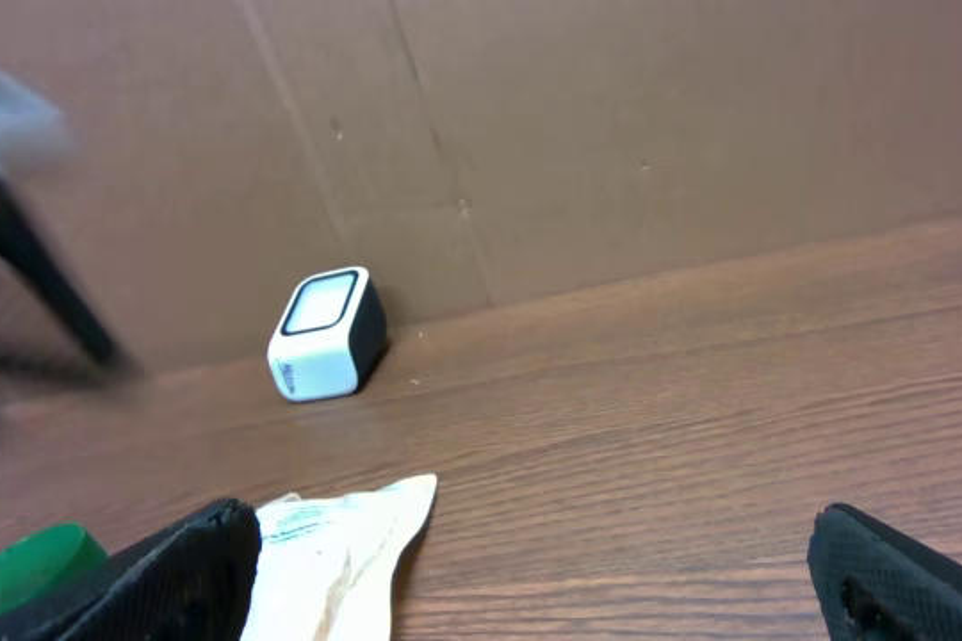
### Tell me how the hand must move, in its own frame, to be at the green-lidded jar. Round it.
25 centimeters to the left, then 17 centimeters down, then 15 centimeters forward

